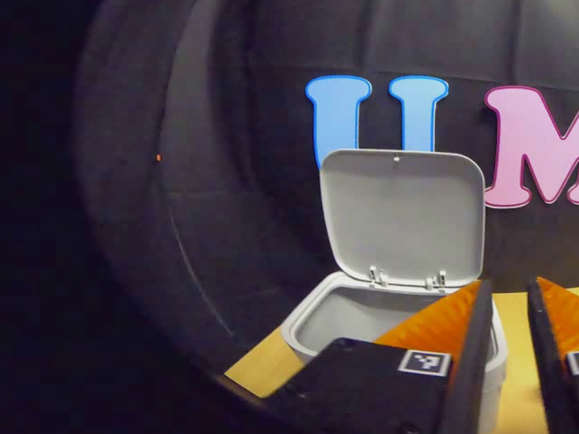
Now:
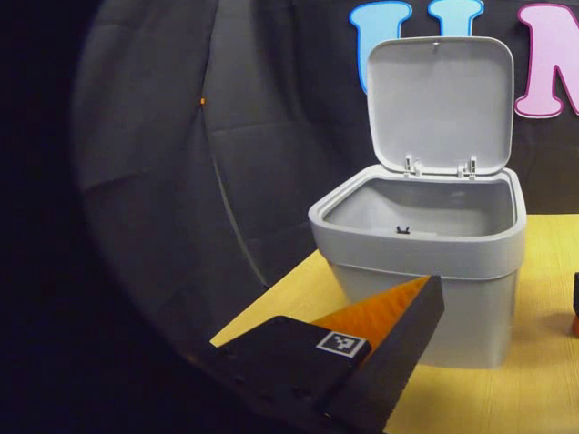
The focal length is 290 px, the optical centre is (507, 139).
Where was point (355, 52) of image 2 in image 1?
[311, 129]
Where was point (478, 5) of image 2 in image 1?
[442, 87]
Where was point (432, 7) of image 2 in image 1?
[394, 87]
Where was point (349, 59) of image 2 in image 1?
[305, 135]
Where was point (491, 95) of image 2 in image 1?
[456, 210]
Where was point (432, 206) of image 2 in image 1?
[402, 312]
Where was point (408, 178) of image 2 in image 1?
[374, 288]
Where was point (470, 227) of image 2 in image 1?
hidden
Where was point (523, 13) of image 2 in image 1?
[491, 97]
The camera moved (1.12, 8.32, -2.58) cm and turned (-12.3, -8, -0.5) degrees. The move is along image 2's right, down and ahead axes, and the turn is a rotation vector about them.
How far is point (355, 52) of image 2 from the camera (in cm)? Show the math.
In image 1: (311, 129)
Lens distortion: too large to triangulate
Depth by eye ≈ 60.1 cm
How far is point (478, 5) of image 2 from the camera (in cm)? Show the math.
In image 1: (442, 87)
Lens distortion: too large to triangulate
Depth by eye ≈ 58.4 cm
